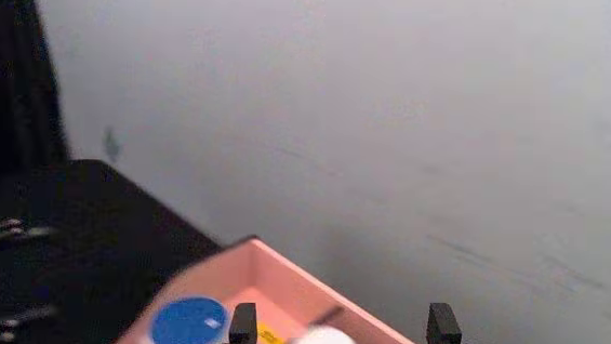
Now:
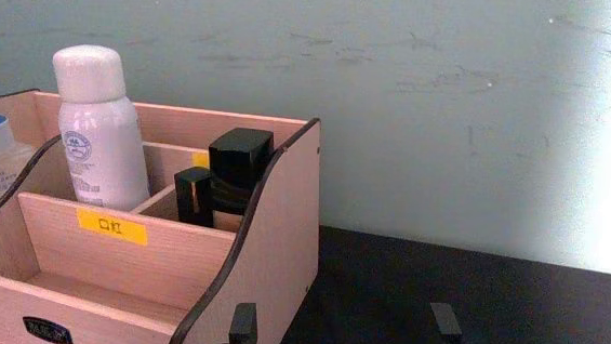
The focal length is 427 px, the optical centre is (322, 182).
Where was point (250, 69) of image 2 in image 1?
[482, 269]
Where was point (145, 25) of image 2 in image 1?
[373, 181]
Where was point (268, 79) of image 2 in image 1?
[502, 288]
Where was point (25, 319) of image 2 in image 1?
out of view
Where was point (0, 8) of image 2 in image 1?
[241, 116]
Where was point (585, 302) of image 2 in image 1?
out of view
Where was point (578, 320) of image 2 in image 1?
out of view
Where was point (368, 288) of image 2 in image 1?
out of view
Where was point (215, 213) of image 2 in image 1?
out of view
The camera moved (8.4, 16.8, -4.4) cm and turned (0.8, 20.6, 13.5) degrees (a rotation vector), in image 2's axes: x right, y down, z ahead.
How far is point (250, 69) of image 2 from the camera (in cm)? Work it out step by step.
In image 1: (482, 269)
Lens distortion: small
With the camera's turn undone = (482, 269) rotated by (-0.8, -20.6, -13.5) degrees = (338, 249)
Disparity in y = 249 - 69 = 180 px
Pixels from centre = 249 - 182 = 67 px
Depth = (focal length · move down - pixels from centre · move ahead) / disparity = (427 · 16.8 - 67 · (-4.4)) / 180 = (7173.6 - (-294.8)) / 180 = 7468.4 / 180 = 41.5 cm
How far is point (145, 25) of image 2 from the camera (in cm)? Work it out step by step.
In image 1: (373, 181)
Lens distortion: small
With the camera's turn undone = (373, 181) rotated by (-0.8, -20.6, -13.5) degrees = (218, 193)
Disparity in y = 193 - 25 = 168 px
Pixels from centre = 193 - 182 = 11 px
Depth = (focal length · move down - pixels from centre · move ahead) / disparity = (427 · 16.8 - 11 · (-4.4)) / 168 = (7173.6 - (-48.4)) / 168 = 7222 / 168 = 43.0 cm
